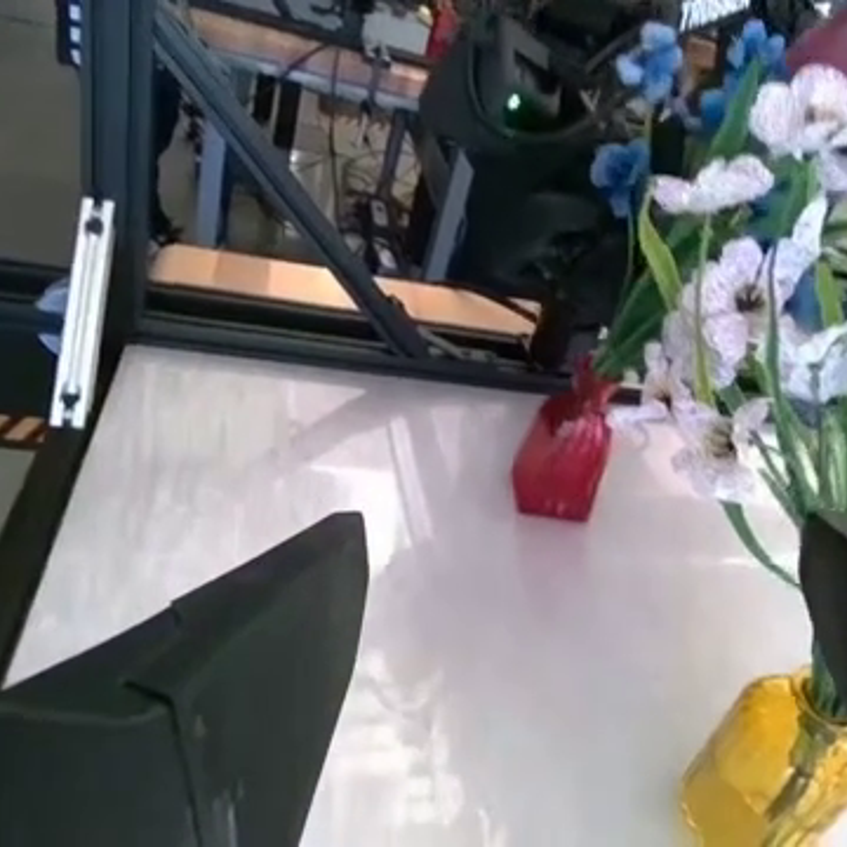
Which way, left or right, should the red vase seen at (568, 443) be dragged across the image to reach the yellow vase seen at (777, 777)? right
camera-relative depth of the yellow vase seen at (777, 777) versus the red vase seen at (568, 443): farther or closer? closer
Compared to the red vase seen at (568, 443), is the yellow vase seen at (777, 777) down or up on screen? down
